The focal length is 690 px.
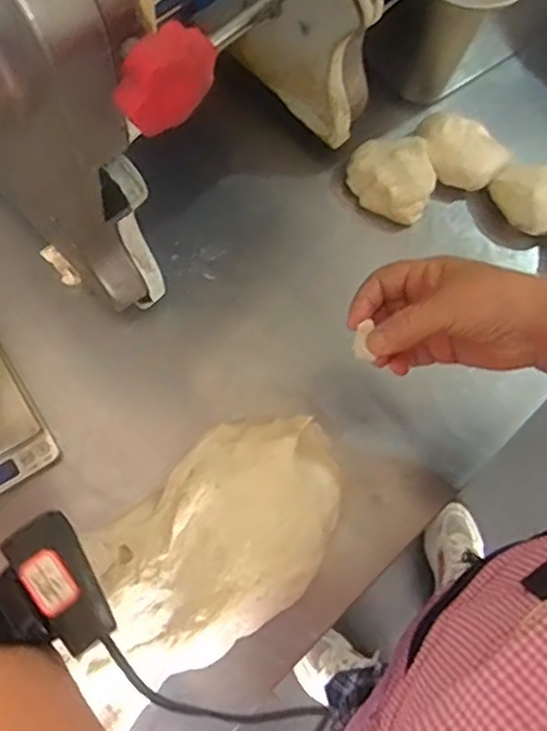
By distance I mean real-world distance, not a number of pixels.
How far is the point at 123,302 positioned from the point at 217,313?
94mm

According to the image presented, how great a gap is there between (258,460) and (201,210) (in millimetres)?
240

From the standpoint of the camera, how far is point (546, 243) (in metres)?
0.635

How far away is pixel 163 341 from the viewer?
1.890 feet

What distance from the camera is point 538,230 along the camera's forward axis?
601 millimetres

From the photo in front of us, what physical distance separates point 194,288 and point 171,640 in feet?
0.907

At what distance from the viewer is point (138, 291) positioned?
0.516 meters

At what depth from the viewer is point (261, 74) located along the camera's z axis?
59.4cm

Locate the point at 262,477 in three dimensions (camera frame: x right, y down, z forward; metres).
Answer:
(-0.008, 0.077, 0.478)

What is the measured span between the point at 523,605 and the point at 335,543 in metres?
0.224

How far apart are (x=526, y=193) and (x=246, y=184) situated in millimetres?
242

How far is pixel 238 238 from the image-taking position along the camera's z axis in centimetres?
60.6

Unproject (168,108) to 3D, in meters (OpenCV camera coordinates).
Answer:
(-0.043, -0.106, 0.278)

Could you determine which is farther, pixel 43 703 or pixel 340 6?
pixel 340 6

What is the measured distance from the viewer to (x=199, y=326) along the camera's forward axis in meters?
0.577

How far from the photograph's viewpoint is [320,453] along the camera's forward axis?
1.670ft

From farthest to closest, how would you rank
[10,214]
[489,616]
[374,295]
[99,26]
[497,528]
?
1. [497,528]
2. [10,214]
3. [374,295]
4. [489,616]
5. [99,26]

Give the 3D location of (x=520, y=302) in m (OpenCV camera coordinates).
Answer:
(0.144, -0.038, 0.404)

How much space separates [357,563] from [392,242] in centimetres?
28.2

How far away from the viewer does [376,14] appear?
1.518 ft

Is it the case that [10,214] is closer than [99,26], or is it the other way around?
[99,26]

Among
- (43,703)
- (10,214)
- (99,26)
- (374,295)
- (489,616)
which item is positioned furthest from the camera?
(10,214)

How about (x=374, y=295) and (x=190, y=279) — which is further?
(x=190, y=279)
